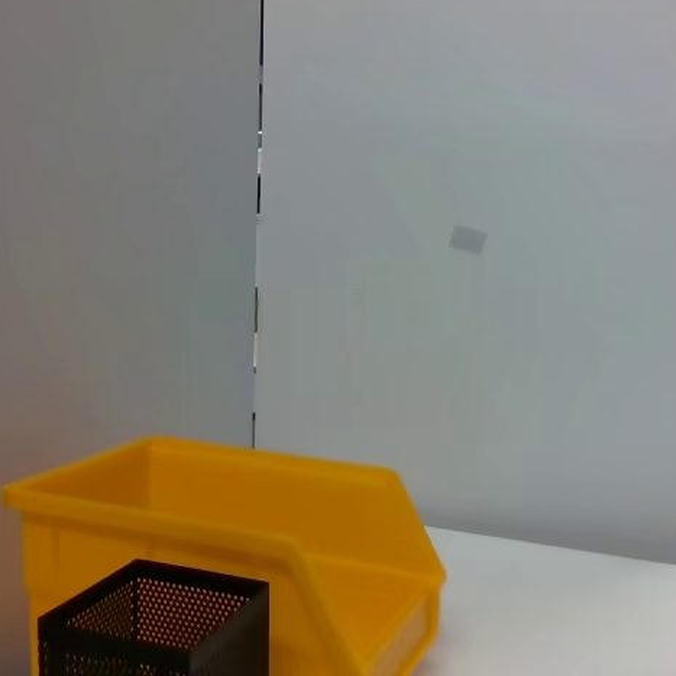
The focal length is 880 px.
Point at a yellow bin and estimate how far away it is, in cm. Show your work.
Position in the image: (329, 531)
Edge pixels: (24, 556), (437, 558)
Size in the image = √((437 − 24)² + (558 − 556)²) = 413 px
Real size ≈ 23.7 cm
Depth = focal length × real size ÷ size in the image = 880 × 23.7 ÷ 413 = 50.5 cm
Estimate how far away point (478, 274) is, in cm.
77.8
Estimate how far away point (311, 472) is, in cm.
55.1
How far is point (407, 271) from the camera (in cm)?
79.4
